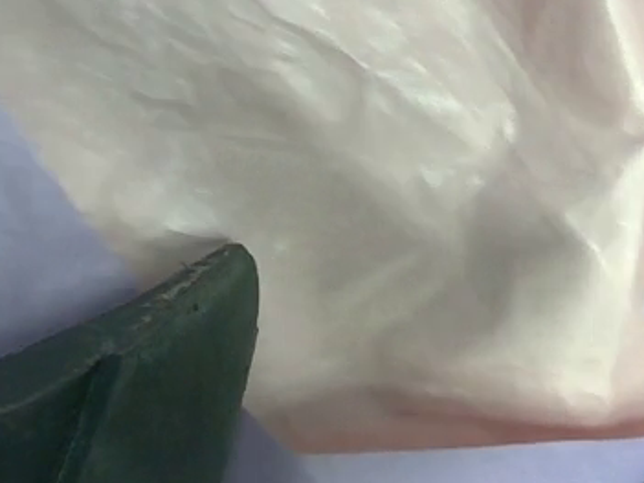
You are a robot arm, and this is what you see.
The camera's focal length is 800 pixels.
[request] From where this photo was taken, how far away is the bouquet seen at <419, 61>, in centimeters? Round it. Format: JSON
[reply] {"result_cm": 17}
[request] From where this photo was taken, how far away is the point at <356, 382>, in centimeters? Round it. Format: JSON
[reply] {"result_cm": 17}
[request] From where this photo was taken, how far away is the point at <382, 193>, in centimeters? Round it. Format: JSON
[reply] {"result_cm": 17}
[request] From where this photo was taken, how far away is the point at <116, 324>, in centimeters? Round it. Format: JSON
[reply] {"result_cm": 11}
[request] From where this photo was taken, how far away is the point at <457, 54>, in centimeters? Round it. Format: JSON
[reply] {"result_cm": 17}
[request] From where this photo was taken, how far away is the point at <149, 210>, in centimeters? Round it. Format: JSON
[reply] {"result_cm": 15}
